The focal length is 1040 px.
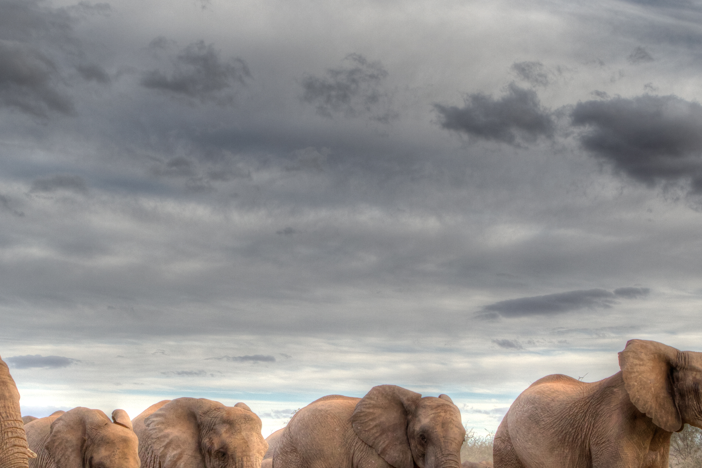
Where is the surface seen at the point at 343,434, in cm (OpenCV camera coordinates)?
(-12, 327, 1699)

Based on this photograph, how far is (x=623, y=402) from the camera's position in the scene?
15880mm

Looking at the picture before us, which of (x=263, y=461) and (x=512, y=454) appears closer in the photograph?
(x=512, y=454)

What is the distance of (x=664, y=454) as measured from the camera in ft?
53.7

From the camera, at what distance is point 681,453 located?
39.6 meters

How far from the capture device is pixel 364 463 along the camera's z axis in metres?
16.5

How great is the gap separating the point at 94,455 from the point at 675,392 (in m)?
9.19

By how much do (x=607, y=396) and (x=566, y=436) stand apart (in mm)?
961

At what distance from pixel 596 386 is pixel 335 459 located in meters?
4.33

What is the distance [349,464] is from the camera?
55.0 ft

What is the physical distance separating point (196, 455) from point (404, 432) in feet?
13.8

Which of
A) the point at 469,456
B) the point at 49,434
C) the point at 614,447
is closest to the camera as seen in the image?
the point at 614,447

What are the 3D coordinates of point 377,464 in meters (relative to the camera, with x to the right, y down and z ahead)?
(0.41, 3.63, 16.36)

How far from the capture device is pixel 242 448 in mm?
18027

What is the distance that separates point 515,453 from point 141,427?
7612mm

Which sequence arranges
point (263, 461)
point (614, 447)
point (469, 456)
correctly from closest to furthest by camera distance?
point (614, 447) → point (263, 461) → point (469, 456)

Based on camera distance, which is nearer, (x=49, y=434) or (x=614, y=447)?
(x=614, y=447)

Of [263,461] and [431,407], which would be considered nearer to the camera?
[431,407]

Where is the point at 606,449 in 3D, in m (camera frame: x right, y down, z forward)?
(3.81, 3.23, 15.77)

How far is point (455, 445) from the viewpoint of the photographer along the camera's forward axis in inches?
627

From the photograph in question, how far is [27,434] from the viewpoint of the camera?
2068 centimetres

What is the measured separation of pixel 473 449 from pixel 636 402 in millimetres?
36385

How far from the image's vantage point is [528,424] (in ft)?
56.1
